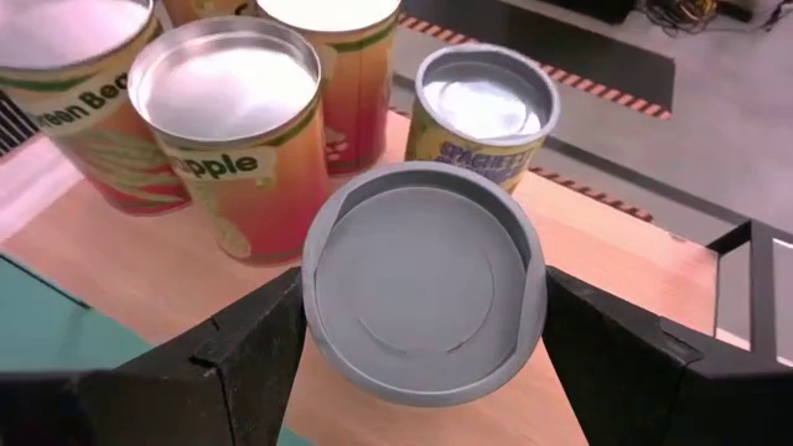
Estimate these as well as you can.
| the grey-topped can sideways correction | left 0.3 cm |
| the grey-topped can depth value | 11.1 cm |
